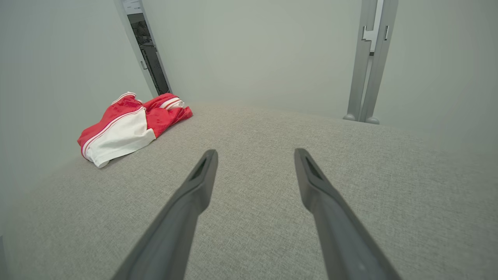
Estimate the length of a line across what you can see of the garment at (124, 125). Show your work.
Physical span ≈ 22.6 cm
Edge pixels: (81, 154), (173, 94)
Apparent span = √((173 − 81)² + (154 − 94)²) = 110 px
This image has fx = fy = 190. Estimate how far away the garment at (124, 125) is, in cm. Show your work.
Distance = focal length × physical span ÷ apparent span = 190 × 22.6 ÷ 110 = 39.0 cm
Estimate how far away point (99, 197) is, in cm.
27.8
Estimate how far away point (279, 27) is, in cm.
63.0
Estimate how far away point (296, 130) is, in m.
0.35
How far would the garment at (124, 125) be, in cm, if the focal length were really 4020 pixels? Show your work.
Distance = focal length × physical span ÷ apparent span = 4020 × 22.6 ÷ 110 = 825.9 cm
